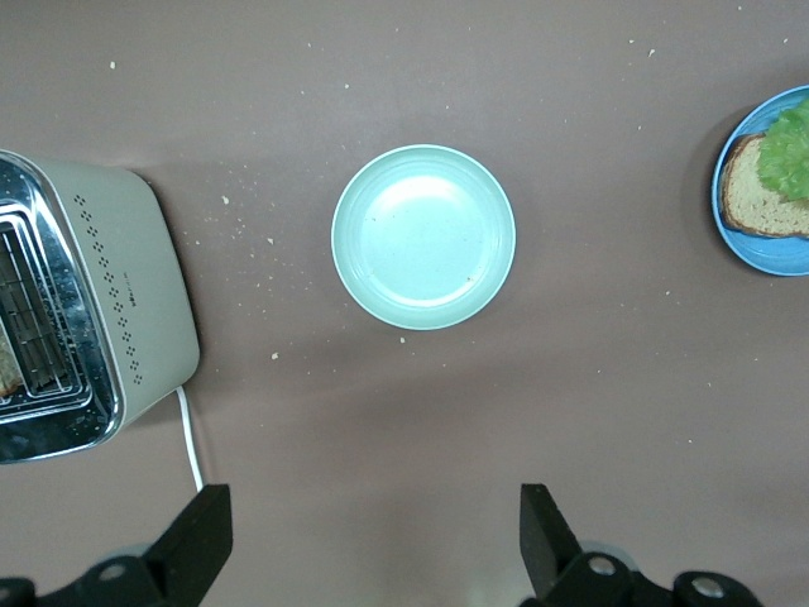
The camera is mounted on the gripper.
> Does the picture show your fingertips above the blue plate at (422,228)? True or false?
false
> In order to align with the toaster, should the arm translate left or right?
left
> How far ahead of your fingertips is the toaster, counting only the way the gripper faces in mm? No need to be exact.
229
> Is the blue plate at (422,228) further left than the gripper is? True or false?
false
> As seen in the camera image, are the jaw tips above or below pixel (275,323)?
below
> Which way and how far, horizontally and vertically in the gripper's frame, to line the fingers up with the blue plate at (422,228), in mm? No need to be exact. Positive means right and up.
[25, 117]
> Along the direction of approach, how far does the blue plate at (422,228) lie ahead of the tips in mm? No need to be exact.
392
